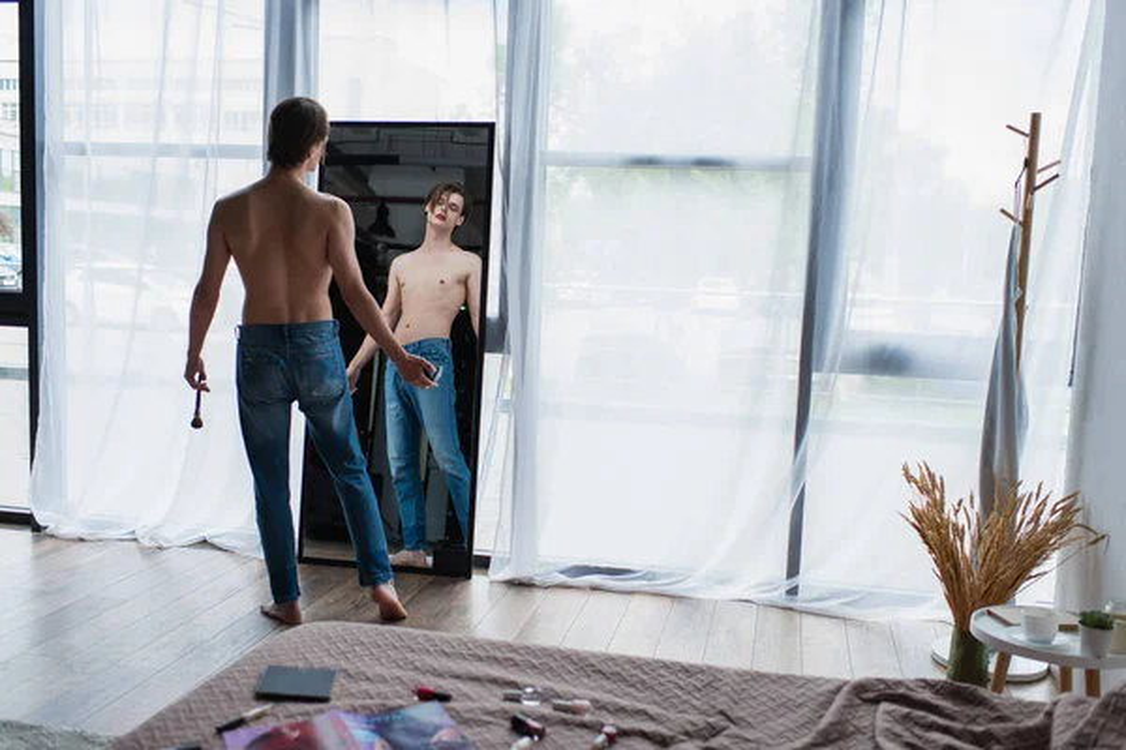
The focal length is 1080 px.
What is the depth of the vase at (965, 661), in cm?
288.9
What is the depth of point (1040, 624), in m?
2.33
